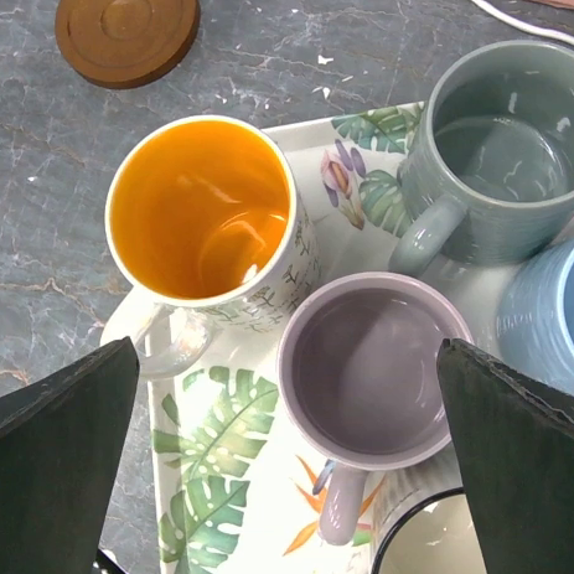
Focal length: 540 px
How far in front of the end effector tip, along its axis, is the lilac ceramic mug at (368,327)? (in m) approx. 0.106 m
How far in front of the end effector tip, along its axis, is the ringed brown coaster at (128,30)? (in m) approx. 0.315 m
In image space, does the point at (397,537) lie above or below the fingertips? below
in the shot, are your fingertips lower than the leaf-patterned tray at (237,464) no
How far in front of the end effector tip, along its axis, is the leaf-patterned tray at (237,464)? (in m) approx. 0.043 m
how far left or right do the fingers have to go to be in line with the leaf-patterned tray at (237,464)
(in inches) left by 1.2 in
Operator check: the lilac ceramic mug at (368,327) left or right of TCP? right
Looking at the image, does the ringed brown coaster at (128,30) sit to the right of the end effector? no
